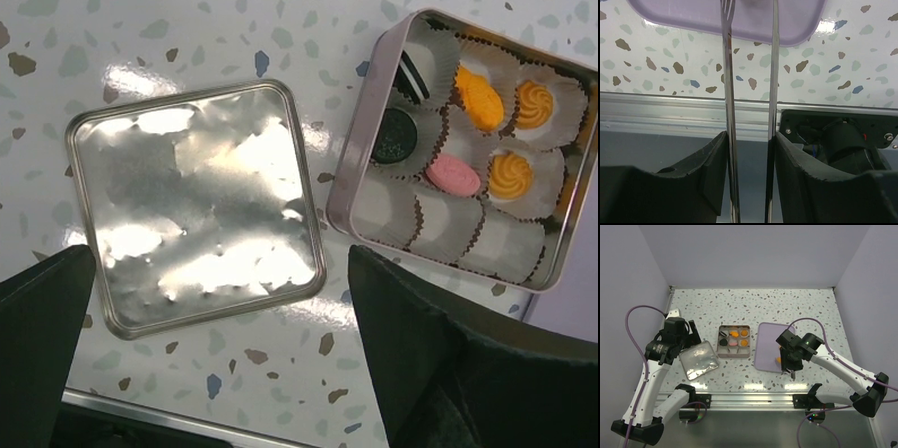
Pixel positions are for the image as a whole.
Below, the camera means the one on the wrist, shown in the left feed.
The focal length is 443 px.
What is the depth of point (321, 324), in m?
0.378
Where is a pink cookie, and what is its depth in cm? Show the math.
Pixel: (453, 174)
Edge pixels: (432, 162), (477, 191)
Size in pixels = √((477 − 432)² + (191 − 162)²) = 54 px
Real size ≈ 4.2 cm
Distance = focal length × real size ÷ size in pixels = 443 × 4.2 ÷ 54 = 34.5 cm
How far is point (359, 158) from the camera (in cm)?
33.4
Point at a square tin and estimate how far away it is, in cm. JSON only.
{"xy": [355, 166], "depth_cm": 34.0}
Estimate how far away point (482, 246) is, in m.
0.382
